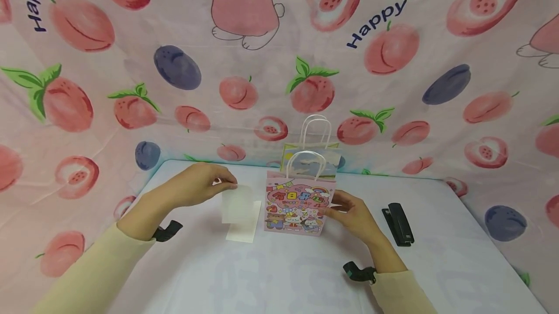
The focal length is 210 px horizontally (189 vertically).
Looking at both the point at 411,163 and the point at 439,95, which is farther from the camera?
the point at 411,163

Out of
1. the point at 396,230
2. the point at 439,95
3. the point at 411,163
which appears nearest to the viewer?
the point at 439,95

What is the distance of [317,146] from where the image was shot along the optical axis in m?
0.536

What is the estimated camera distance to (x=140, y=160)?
0.641 meters

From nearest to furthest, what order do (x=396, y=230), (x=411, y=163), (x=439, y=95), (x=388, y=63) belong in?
(x=388, y=63)
(x=439, y=95)
(x=396, y=230)
(x=411, y=163)

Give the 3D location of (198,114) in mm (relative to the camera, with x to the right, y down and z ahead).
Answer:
(-218, -131, 575)

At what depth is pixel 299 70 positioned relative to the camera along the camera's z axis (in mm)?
461

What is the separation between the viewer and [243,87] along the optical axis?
0.501m

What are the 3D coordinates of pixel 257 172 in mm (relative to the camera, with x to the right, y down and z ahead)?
(-67, 53, 669)

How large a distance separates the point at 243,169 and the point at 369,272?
44.9cm

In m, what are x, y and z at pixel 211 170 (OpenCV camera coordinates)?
(-0.119, 0.026, 0.376)

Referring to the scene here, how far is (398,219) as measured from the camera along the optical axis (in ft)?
1.822

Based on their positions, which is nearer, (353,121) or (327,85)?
(327,85)

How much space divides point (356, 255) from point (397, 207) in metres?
0.190

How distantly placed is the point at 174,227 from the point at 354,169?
576 millimetres

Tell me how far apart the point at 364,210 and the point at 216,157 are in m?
0.499

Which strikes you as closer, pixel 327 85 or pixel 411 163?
pixel 327 85

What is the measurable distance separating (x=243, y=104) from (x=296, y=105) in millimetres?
135

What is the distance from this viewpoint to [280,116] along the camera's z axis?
1.838 ft

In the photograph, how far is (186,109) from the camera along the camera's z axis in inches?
22.15

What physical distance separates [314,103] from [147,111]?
460 millimetres

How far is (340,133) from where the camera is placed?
0.591 m

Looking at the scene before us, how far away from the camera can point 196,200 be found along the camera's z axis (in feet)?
1.204
